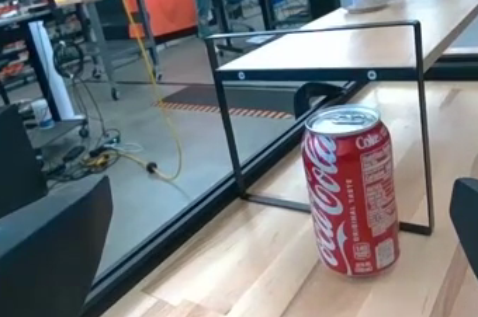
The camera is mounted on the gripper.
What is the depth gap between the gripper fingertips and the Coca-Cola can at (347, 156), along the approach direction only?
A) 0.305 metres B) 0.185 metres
B)
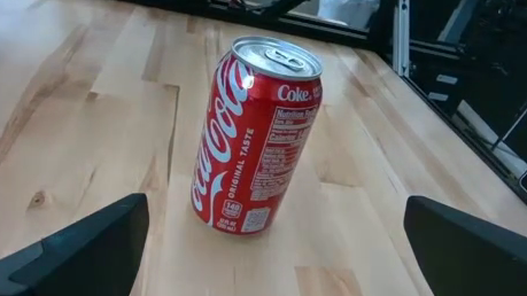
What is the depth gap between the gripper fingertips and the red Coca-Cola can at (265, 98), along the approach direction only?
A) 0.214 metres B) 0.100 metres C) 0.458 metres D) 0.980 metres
B)
